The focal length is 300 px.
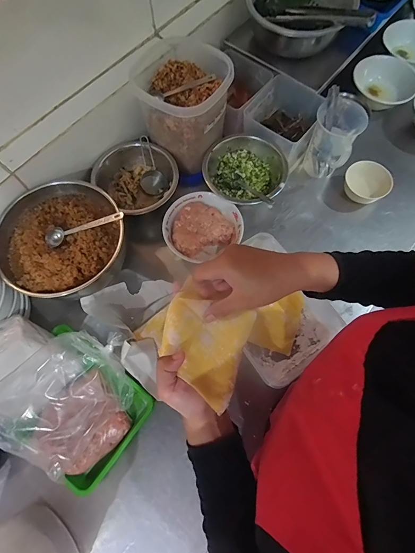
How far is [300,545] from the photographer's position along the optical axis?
19.2 cm

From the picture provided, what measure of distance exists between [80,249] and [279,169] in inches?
16.65

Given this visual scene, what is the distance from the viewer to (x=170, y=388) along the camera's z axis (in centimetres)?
30.8

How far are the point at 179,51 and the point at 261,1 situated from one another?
0.691 ft

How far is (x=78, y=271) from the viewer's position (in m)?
0.493

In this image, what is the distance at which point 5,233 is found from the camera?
51.7 centimetres

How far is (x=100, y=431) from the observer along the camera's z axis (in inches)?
18.59

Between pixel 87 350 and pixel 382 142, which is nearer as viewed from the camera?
pixel 87 350

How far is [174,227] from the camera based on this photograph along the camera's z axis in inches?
23.17

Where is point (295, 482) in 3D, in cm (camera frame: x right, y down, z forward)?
(6.4, 15.1, 21.9)

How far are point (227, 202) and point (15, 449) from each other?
1.706 feet

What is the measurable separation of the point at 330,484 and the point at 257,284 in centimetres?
18.2

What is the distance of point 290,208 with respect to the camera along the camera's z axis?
0.639 meters

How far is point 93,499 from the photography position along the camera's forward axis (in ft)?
1.563

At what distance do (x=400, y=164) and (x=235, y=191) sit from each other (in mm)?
402

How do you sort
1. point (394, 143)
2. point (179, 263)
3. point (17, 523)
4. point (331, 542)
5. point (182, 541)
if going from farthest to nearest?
point (394, 143), point (179, 263), point (182, 541), point (17, 523), point (331, 542)

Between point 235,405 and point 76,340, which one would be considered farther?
point 235,405

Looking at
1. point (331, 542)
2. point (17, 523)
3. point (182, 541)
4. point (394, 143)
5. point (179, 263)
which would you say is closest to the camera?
point (331, 542)

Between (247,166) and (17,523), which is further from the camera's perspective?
(247,166)

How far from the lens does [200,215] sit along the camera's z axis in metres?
0.593

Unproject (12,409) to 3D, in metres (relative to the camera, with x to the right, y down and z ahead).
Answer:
(-0.288, 0.197, 0.442)

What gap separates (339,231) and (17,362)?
24.37 inches

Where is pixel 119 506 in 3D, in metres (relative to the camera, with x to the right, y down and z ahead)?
(-0.139, 0.363, 0.473)
